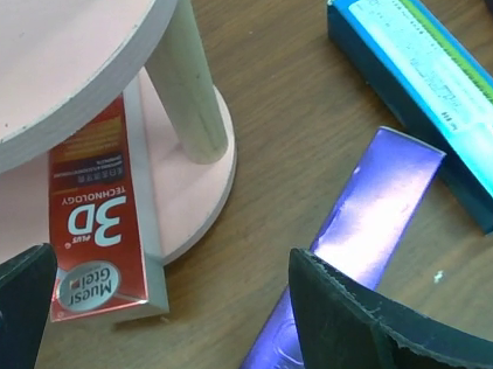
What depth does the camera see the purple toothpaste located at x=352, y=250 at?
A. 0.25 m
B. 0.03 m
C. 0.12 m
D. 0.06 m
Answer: A
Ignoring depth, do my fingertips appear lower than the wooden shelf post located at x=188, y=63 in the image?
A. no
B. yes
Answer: B
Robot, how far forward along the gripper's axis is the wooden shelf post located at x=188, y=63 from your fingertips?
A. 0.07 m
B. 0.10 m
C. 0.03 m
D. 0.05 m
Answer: B
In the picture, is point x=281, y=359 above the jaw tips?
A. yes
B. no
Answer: B
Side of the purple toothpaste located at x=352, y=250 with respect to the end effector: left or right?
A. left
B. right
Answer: B
